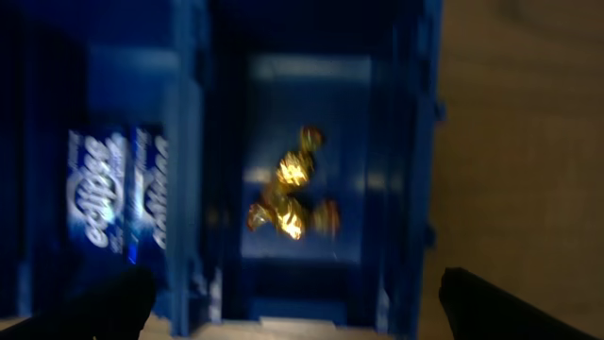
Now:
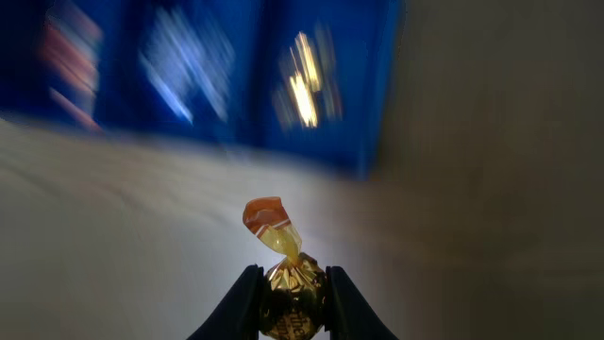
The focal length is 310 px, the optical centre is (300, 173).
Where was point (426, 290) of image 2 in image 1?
out of view
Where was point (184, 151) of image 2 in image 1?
hidden
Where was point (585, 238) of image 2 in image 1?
out of view
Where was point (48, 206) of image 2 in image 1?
out of view
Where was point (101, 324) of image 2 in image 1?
out of view
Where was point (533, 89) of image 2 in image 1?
[582, 146]
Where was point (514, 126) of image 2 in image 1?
[561, 197]
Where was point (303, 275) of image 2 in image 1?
moved
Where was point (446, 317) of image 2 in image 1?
out of view
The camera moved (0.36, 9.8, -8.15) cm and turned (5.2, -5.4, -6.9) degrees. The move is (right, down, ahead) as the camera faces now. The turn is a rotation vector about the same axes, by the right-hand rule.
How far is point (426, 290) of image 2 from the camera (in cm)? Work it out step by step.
In image 1: out of view, so can't triangulate
Depth ≈ 26.8 cm
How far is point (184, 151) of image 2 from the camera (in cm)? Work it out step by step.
In image 1: hidden, so can't triangulate
Depth ≈ 28.9 cm
